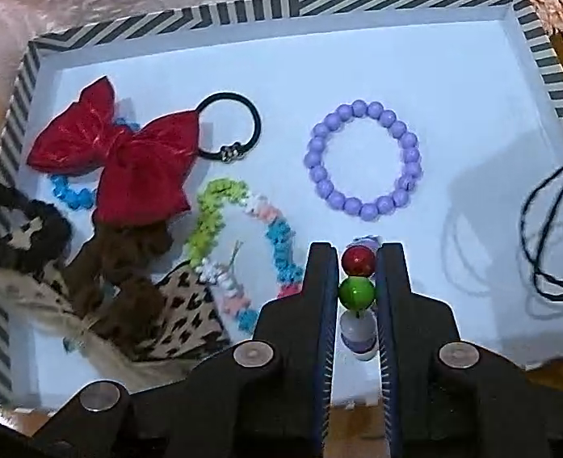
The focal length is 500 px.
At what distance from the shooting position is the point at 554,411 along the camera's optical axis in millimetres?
66

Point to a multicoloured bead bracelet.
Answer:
(357, 292)

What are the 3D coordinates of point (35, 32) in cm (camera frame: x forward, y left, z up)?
(29.6, 17.6, 12.5)

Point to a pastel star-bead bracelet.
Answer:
(238, 244)

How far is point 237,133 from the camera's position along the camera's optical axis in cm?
28.5

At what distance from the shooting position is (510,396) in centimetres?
6.6

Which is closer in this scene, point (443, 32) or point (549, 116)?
point (549, 116)

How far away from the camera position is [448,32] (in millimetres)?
294

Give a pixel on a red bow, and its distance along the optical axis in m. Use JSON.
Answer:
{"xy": [125, 153], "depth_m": 0.257}

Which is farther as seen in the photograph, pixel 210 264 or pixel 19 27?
pixel 19 27

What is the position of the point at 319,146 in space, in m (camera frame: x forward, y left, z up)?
(0.271, -0.021, 0.045)

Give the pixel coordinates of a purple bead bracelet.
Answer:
(363, 157)

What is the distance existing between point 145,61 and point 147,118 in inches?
1.73

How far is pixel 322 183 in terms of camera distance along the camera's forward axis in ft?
0.867

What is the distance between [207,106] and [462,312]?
187mm

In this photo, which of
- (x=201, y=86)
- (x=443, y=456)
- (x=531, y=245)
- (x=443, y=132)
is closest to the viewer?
(x=443, y=456)

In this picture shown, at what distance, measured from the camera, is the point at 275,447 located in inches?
2.77

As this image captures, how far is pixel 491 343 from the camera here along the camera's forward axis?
0.234 meters

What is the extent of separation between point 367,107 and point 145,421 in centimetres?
23.7

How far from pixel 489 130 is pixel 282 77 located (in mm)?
130

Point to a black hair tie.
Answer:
(230, 125)

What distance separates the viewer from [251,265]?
260 millimetres
